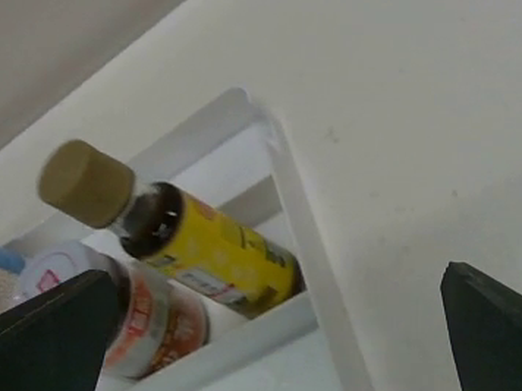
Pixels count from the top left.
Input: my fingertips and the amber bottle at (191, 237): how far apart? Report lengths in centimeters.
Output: 11.2 cm
